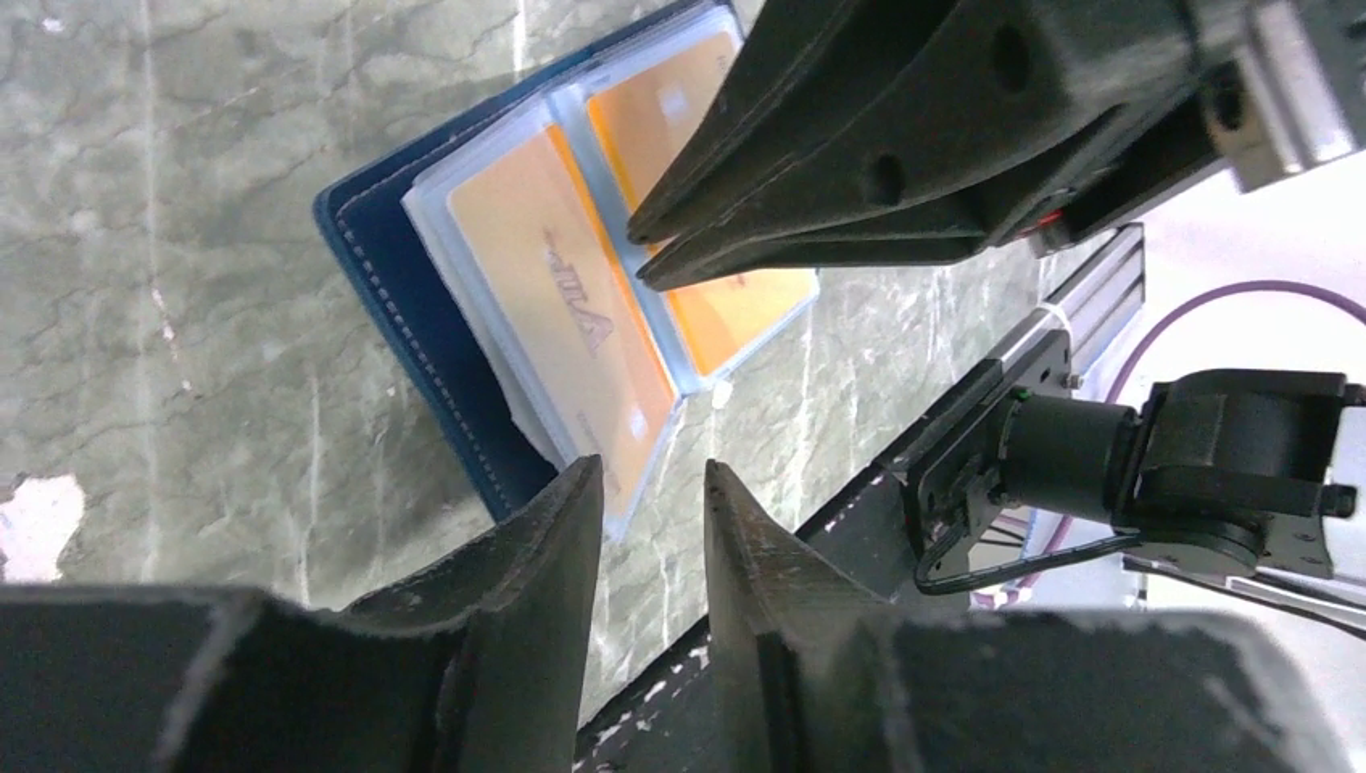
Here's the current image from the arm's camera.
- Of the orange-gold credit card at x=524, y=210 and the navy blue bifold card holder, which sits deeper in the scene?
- the orange-gold credit card
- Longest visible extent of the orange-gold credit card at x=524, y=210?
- approx. 85 mm
